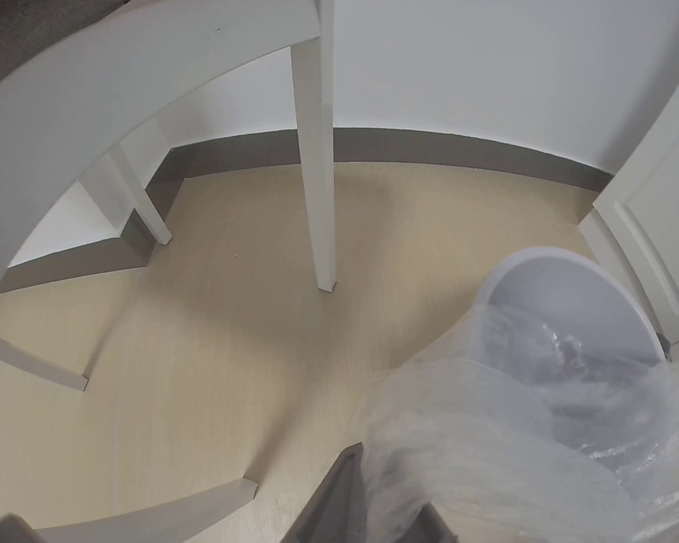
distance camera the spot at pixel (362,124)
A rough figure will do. 581 millimeters.
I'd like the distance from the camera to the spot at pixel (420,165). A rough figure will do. 662 millimeters.
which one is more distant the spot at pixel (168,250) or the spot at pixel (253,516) The spot at pixel (168,250).
